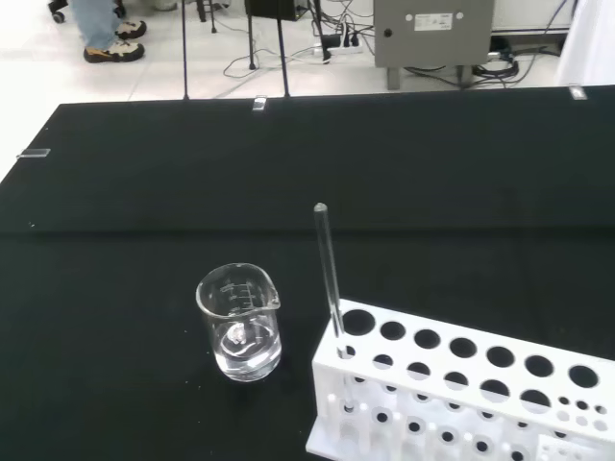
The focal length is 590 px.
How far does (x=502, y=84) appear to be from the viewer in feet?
7.88

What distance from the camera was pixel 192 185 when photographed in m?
0.80

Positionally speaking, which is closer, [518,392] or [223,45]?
[518,392]

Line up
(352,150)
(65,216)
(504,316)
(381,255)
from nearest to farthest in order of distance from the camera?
1. (504,316)
2. (381,255)
3. (65,216)
4. (352,150)

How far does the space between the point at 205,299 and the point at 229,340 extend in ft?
0.14

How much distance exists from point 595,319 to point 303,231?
331 millimetres

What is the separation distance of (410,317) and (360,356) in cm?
5.8

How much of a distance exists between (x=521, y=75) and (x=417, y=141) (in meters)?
1.82

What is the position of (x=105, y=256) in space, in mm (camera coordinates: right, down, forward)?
(-246, 31, 709)

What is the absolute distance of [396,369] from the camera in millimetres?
458

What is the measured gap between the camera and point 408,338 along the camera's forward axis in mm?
479

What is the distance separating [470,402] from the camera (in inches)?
17.08

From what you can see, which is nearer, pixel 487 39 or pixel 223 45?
pixel 487 39

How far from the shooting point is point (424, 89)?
2.41 meters

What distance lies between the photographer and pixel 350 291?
25.17 inches

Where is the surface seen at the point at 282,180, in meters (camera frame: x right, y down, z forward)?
(-0.039, -0.071, 0.801)

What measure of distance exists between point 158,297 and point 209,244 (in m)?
0.10

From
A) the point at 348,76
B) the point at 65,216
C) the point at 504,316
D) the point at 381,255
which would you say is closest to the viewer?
the point at 504,316

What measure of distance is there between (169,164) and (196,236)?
0.17m

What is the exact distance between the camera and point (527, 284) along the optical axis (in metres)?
0.63

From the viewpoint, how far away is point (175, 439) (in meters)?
0.52

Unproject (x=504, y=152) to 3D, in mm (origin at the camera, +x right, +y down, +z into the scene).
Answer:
(267, -110, 814)

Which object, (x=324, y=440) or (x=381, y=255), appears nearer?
(x=324, y=440)
